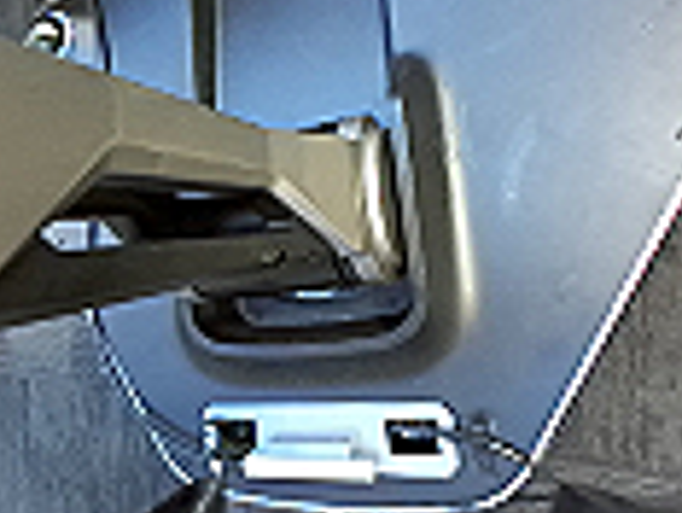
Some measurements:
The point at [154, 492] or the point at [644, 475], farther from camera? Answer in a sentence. Of the point at [154, 492] and the point at [644, 475], the camera is farther from the point at [154, 492].
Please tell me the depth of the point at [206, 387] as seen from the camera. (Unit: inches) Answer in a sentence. The point at [206, 387] has a depth from the camera of 18.2 in.
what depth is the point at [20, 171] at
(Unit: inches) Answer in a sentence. The point at [20, 171] appears at a camera distance of 5.0 in.
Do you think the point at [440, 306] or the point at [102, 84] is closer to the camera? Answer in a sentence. Between the point at [440, 306] and the point at [102, 84], the one closer to the camera is the point at [102, 84].
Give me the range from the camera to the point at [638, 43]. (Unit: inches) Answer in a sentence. The point at [638, 43] sits 14.5 in from the camera.
